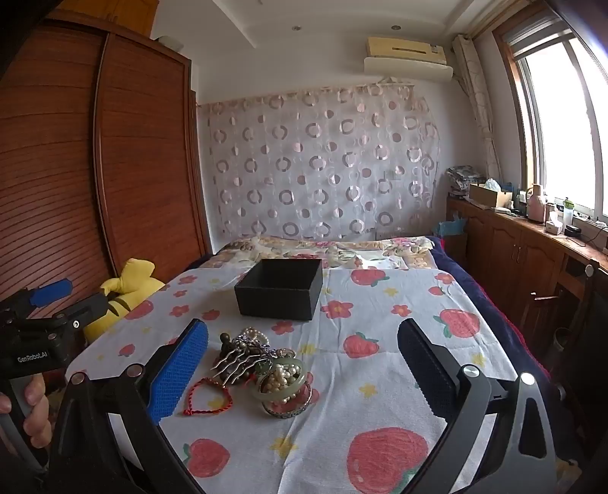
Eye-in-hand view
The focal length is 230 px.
### So how far away from us is the spot at (166, 313) in this picture? (Unit: millimeters)
402

### i need the depth for the spot at (399, 68)
(Unit: millimeters)
1487

### How far from the camera would you say the spot at (474, 172) is? (Unit: millimeters)
1694

### Between the spot at (116, 363) and the spot at (251, 450), what's the distance? (Unit: millimeters)
267

### Is the spot at (234, 320) in excess of 220 millimetres from the lens? Answer yes or no.
Yes.

### Who's closer to the camera, the spot at (116, 363) or the spot at (498, 258)?
spot at (116, 363)

